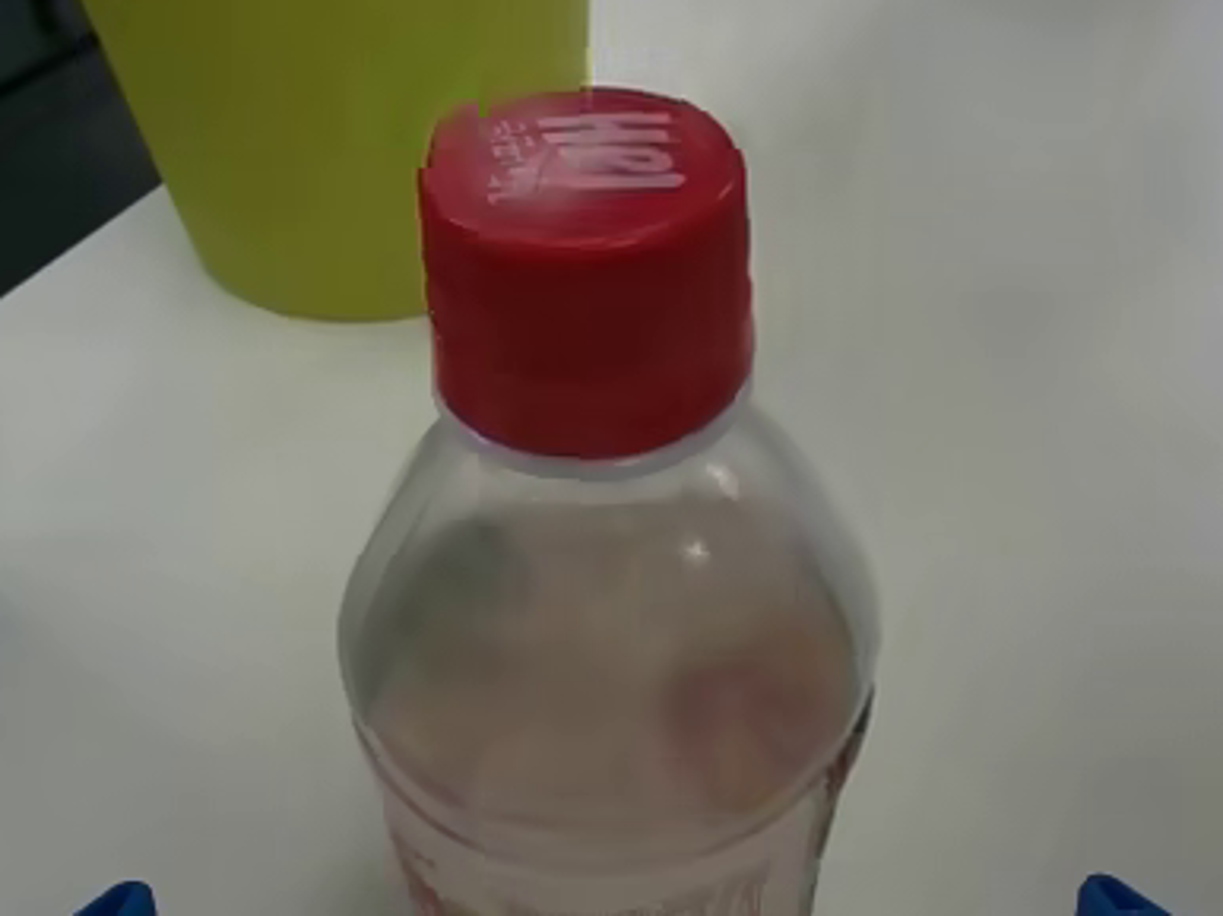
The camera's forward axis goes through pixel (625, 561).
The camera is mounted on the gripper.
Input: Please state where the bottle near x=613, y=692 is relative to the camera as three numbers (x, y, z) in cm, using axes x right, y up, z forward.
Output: (-0.1, -1.4, 13.3)
